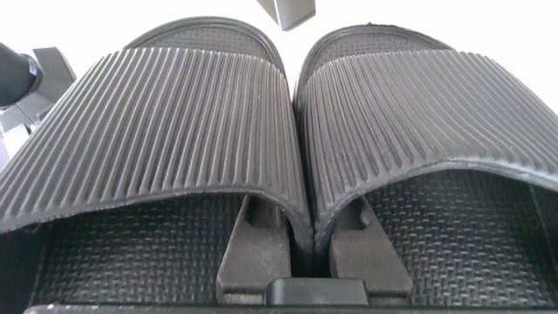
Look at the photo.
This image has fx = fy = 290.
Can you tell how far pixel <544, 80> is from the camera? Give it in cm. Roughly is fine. 29 cm
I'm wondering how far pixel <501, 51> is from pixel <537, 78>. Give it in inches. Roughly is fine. 2 in
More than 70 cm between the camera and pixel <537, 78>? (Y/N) N
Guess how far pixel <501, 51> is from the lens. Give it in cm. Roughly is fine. 31 cm
